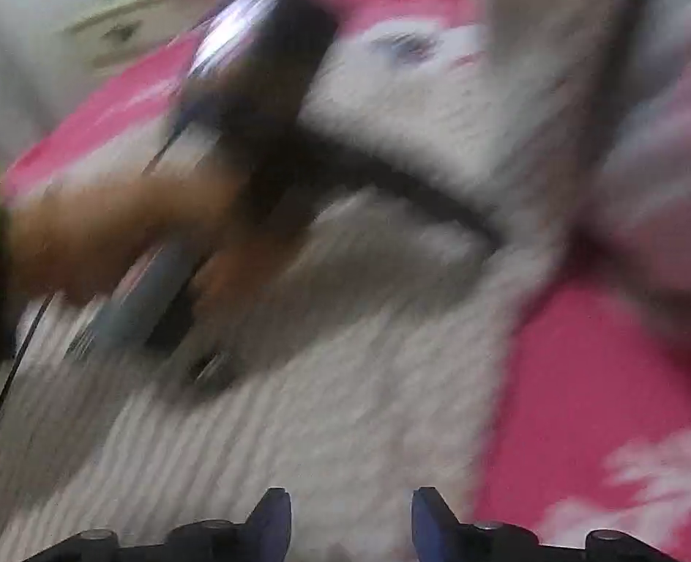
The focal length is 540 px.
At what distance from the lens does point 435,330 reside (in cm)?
28.2

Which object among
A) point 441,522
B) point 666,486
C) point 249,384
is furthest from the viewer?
point 249,384

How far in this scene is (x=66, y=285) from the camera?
8.88 inches

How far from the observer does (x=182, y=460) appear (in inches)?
9.95

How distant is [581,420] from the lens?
244 mm

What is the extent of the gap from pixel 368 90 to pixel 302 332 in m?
0.296

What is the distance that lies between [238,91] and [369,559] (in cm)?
19.3

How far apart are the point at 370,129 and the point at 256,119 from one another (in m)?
0.255

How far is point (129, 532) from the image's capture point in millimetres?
226

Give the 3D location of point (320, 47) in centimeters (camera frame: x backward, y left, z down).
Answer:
(-21.2, 1.0, -9.8)

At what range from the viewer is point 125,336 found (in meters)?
0.224

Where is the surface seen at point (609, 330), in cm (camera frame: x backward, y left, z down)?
(-28.0, -14.9, 2.4)

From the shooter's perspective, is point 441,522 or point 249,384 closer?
point 441,522

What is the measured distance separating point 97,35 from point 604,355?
59.72 inches

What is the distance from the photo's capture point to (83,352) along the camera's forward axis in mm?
329

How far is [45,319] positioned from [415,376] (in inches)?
10.90

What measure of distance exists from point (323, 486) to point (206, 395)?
9.0 centimetres

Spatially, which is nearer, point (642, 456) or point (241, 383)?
point (642, 456)

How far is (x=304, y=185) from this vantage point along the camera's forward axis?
22.7 cm

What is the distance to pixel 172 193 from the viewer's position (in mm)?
218

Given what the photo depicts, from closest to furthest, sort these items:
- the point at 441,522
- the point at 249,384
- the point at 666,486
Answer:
the point at 441,522 < the point at 666,486 < the point at 249,384

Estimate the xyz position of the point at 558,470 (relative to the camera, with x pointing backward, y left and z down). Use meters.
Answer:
(-0.227, -0.100, 0.085)
